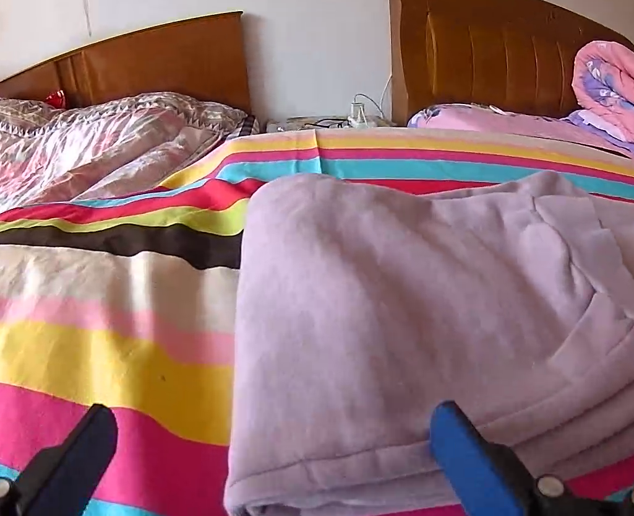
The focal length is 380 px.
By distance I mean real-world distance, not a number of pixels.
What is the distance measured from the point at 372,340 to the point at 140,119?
48.20 inches

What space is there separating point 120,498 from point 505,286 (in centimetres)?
20.4

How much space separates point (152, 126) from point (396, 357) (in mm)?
1172

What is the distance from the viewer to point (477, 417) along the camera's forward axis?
0.399ft

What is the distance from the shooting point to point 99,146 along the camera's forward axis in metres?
1.051

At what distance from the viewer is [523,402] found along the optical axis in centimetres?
12.6

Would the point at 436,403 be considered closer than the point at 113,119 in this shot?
Yes

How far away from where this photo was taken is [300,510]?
11.2cm

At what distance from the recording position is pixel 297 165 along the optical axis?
0.420 metres

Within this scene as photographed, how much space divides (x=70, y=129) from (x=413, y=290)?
1.400 metres

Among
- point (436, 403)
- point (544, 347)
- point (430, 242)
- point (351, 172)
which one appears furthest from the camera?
point (351, 172)

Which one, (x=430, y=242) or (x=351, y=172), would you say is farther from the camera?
(x=351, y=172)

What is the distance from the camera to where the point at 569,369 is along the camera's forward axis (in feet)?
0.442

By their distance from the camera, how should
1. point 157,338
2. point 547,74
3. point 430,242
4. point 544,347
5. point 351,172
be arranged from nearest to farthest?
point 544,347 < point 157,338 < point 430,242 < point 351,172 < point 547,74

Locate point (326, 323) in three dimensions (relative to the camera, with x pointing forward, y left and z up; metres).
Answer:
(0.154, -0.004, -0.026)

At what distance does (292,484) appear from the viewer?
10.5 cm

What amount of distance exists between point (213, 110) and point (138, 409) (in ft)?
4.506

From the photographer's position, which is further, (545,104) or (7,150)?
(545,104)

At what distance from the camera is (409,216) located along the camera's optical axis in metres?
0.227

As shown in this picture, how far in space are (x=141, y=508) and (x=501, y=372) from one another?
15.4 cm

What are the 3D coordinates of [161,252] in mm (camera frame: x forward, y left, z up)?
(253, 108, 5)

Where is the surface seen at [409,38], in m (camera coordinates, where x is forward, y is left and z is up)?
(1.331, -0.388, 0.887)

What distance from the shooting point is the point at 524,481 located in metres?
0.066
